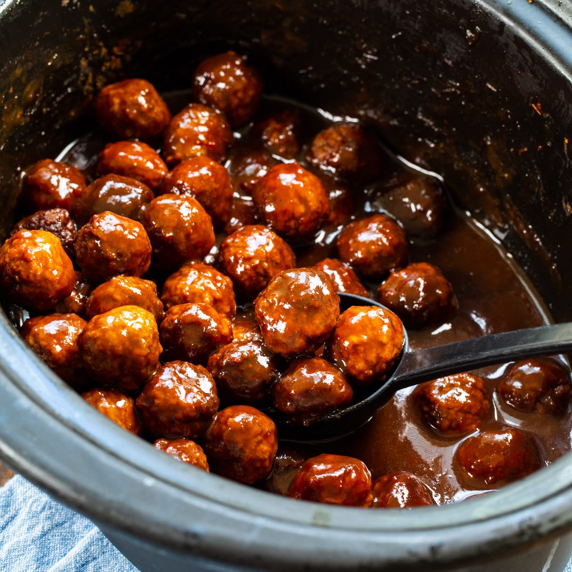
What's the camera's distance to the glazed meatball near x=297, y=311? Answer in a sentence. I'd say 0.361 m.
0.18 m: is the point at x=507, y=378 farther than that from the camera? (Y/N) Y
Determine whether the point at x=531, y=96 is positioned at a distance of less than 0.29 m from the camera. (Y/N) N
Tell me how far it is between the glazed meatball near x=297, y=311 and the point at x=443, y=257. Tell me briefly. Looks like 0.104 m.
How much distance separates the camera from the point at x=503, y=263? Answer in a sentence. The point at x=503, y=263 sits about 0.446 m away.
what's the real distance the point at x=507, y=378 to the point at x=531, y=96
Tell me briefly. Roughly 0.106 m.
Distance of the point at x=443, y=257 from the lens? Tell me briefly. 0.443 m from the camera.
